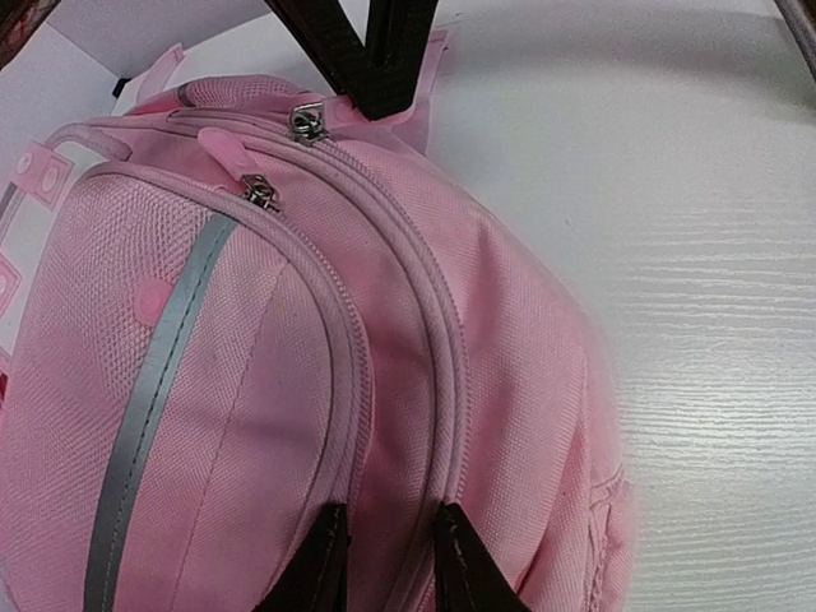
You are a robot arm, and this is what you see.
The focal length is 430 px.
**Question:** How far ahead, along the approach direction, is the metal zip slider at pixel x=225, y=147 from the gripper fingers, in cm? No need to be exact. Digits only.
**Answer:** 7

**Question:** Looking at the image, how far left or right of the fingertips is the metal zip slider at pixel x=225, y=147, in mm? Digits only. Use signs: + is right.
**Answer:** -53

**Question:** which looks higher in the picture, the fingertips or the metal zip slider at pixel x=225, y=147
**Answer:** The metal zip slider at pixel x=225, y=147

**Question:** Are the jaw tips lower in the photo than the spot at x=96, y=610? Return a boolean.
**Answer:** False

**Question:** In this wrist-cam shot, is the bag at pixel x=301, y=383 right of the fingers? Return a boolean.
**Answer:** False

